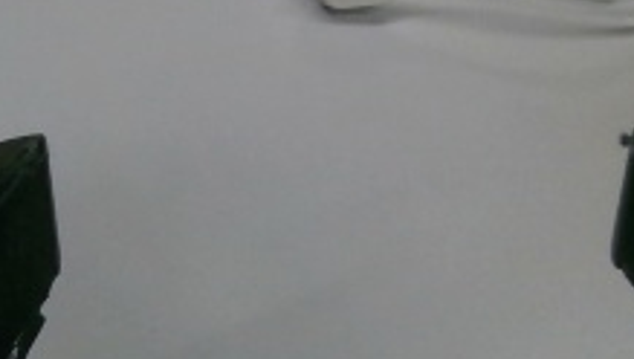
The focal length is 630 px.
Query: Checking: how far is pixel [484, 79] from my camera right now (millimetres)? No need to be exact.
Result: 285
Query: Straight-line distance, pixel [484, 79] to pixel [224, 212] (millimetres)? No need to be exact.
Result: 143
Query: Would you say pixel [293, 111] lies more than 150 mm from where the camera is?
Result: Yes
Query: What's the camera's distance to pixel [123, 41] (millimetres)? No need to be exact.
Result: 253
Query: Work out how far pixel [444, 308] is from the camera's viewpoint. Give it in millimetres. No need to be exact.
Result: 200
